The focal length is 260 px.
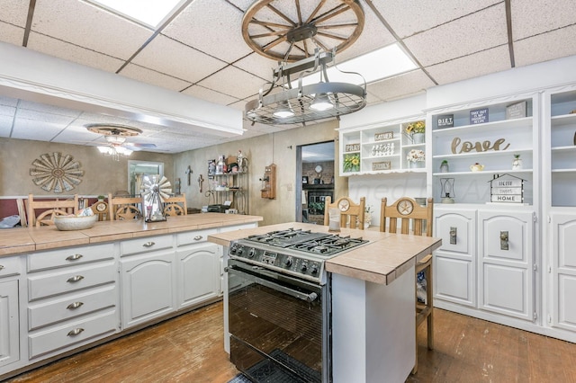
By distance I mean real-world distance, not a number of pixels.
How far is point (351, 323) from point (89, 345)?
2.18 metres

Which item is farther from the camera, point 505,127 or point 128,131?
point 128,131

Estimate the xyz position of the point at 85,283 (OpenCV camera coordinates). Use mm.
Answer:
(-1606, 730, 2090)

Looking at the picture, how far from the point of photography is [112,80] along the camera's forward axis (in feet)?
8.60

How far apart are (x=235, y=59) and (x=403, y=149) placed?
2.40m

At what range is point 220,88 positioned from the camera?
301 centimetres

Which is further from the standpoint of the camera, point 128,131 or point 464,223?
point 128,131

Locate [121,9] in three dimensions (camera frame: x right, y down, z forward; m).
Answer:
(-1.05, -1.14, 1.66)

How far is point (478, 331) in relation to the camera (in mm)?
2441

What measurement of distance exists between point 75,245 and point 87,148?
5.51m

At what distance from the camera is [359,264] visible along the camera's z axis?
1281mm

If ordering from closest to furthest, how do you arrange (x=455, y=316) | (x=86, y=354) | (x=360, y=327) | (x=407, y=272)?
(x=360, y=327) → (x=407, y=272) → (x=86, y=354) → (x=455, y=316)

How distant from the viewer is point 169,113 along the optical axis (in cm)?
311

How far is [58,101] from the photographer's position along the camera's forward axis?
2424mm

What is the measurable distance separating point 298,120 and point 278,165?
315 cm

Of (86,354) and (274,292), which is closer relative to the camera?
(274,292)

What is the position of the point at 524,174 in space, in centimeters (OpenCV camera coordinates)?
(246, -17, 275)

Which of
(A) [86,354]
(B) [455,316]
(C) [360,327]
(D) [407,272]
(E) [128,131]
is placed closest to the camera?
(C) [360,327]

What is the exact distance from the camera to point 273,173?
4.99 m

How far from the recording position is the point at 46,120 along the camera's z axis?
3961 millimetres

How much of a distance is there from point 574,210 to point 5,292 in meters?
4.39

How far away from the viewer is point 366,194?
12.7 ft

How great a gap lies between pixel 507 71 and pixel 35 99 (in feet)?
14.5
